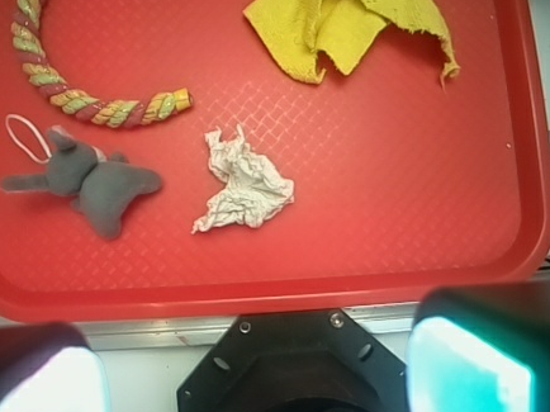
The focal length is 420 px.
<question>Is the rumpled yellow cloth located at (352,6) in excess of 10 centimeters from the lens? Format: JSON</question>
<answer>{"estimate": true}</answer>
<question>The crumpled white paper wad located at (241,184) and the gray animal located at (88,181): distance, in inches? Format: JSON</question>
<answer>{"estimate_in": 3.7}</answer>
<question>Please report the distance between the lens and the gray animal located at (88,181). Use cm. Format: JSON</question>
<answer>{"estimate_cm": 24.9}</answer>
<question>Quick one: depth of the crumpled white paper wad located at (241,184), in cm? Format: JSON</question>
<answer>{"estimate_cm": 26.4}</answer>
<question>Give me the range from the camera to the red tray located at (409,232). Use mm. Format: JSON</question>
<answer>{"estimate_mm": 287}</answer>
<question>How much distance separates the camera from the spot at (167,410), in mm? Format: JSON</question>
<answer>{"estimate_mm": 281}</answer>
